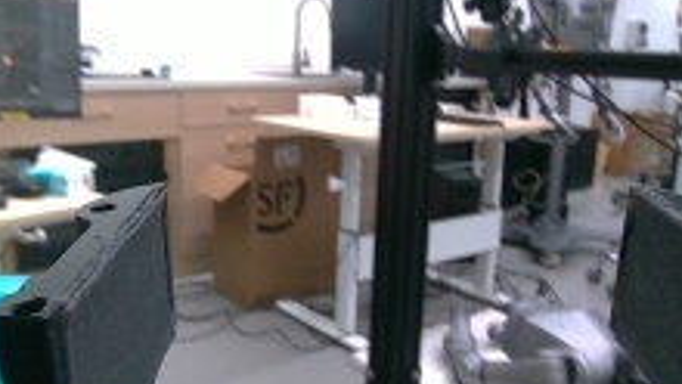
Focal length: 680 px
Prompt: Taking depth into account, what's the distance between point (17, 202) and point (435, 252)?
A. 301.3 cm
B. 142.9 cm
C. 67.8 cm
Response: B

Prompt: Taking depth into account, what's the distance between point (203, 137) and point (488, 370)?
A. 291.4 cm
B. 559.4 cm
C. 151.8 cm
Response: C

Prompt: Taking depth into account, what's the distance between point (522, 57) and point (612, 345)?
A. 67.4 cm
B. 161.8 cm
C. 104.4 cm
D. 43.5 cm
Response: C

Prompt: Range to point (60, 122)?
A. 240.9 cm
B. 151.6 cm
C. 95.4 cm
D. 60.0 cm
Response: A

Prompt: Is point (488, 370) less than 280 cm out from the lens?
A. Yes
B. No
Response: A

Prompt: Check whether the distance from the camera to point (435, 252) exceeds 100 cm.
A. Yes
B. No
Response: A

